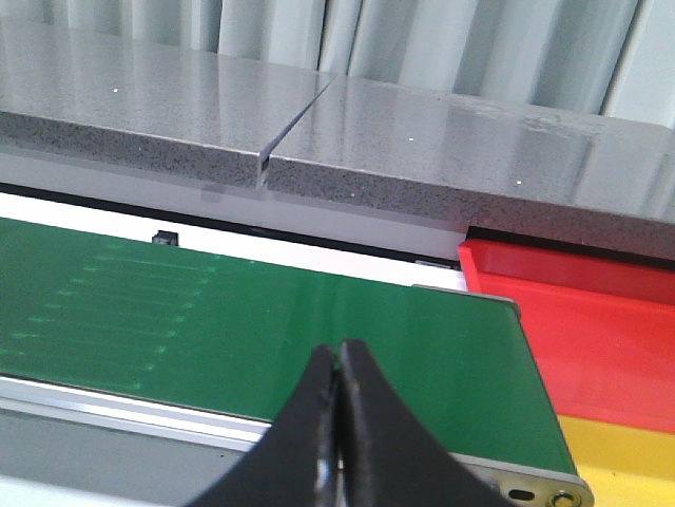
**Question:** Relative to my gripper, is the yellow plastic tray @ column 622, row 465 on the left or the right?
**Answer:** Right.

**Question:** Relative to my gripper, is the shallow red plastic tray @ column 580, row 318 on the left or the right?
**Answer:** Right.

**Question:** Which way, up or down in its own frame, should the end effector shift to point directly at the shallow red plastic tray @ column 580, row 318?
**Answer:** Down.

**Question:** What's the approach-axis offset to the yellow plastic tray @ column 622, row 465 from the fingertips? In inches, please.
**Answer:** About 6.1 inches.

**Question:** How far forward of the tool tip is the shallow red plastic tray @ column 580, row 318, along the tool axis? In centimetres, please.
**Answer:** About 33.1 centimetres.

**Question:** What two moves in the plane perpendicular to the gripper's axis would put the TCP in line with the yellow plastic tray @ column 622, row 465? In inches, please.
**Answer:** Right by 7.0 inches; down by 6.8 inches.

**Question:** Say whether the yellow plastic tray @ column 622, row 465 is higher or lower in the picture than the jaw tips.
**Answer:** Lower.

